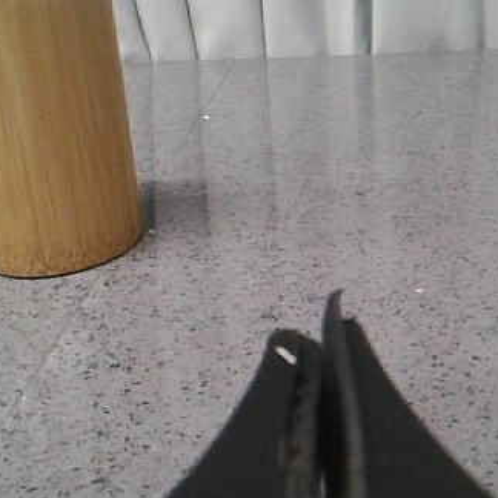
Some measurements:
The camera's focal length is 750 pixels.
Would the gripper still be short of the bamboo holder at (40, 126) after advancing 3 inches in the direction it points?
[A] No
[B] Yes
B
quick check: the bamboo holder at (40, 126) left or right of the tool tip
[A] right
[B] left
B
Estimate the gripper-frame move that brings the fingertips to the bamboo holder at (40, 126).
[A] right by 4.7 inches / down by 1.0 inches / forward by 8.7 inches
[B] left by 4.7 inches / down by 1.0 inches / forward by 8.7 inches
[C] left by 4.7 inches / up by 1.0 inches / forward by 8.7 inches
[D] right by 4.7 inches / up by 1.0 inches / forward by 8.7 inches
B
